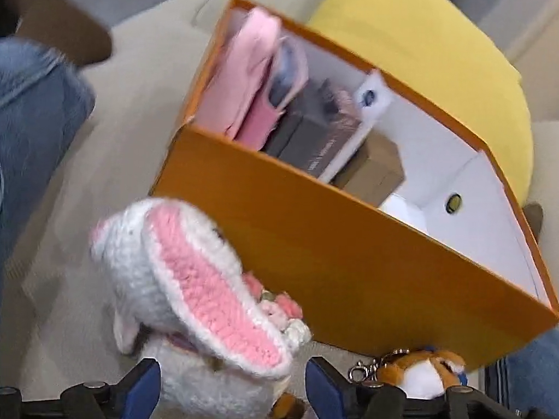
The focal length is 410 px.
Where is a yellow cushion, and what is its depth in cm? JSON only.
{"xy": [380, 9], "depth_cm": 44.6}
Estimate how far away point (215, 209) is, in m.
0.185
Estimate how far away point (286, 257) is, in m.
0.204
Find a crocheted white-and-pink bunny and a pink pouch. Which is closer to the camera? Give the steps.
Crocheted white-and-pink bunny: at (222, 342), depth ≈ 14.4 cm
Pink pouch: at (240, 71), depth ≈ 25.3 cm
Compare the depths: 14.4 < 25.3
Closer to the camera: crocheted white-and-pink bunny
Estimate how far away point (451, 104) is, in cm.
45.2
